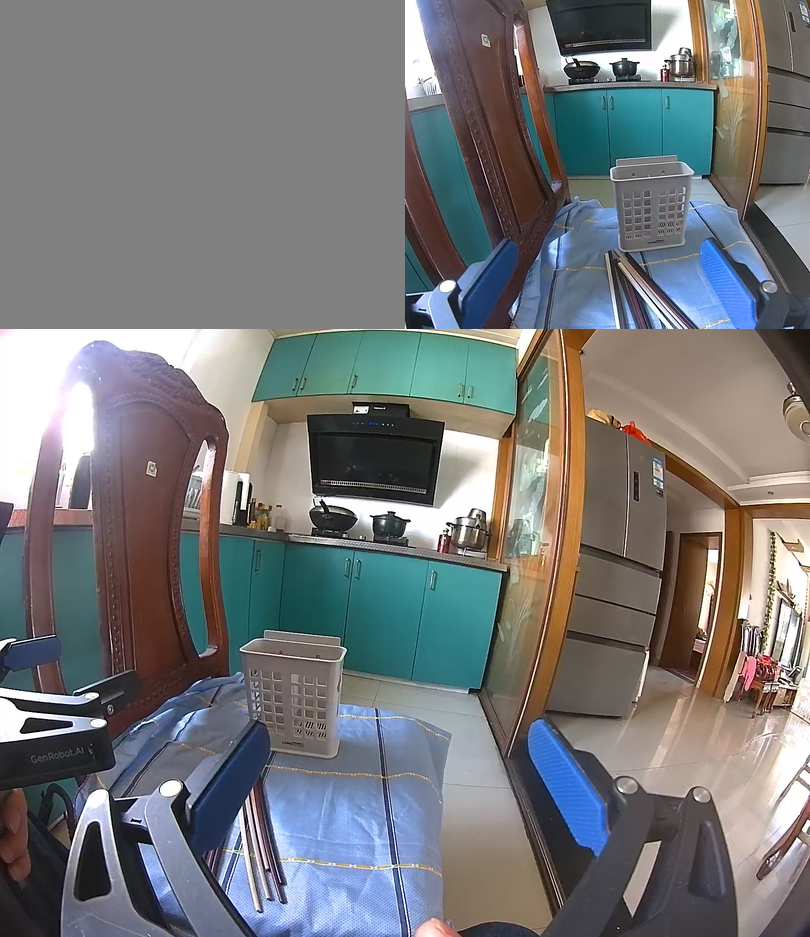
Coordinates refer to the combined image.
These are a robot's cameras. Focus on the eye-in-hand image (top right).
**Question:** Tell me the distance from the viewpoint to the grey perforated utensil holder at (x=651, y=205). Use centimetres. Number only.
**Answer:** 37.5

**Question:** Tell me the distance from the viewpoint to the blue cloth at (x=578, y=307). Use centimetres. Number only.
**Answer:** 28.0

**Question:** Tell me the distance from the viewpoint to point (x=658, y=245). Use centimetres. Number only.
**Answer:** 40.5

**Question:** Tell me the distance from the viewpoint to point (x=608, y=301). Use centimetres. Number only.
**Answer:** 29.0

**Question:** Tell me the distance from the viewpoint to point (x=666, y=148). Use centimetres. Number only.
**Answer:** 172.0

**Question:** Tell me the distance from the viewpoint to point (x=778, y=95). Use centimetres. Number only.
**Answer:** 130.3

